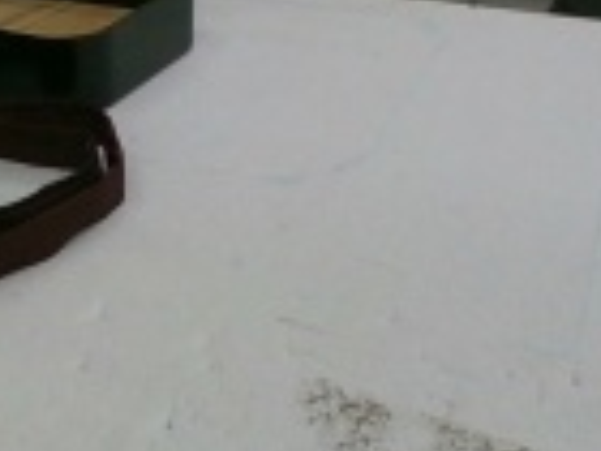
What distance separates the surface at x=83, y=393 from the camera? 20.0cm.
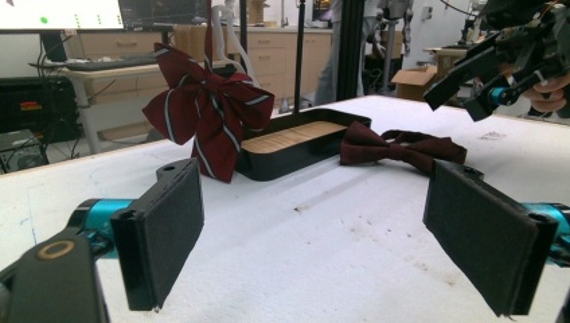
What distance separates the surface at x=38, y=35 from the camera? 219.3cm.
